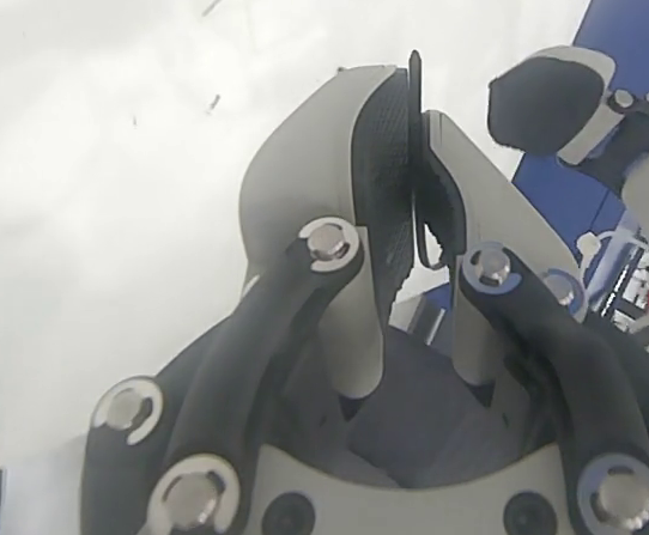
further back: point (x=188, y=133) or point (x=120, y=366):
point (x=120, y=366)
viewer distance to point (x=53, y=348) (meters):
0.33
estimated depth of point (x=265, y=41) (meters):
0.31
camera range gap point (x=89, y=326) over point (x=490, y=350) (meters):
0.25
point (x=435, y=213) depth (from camera) (meters):
0.12
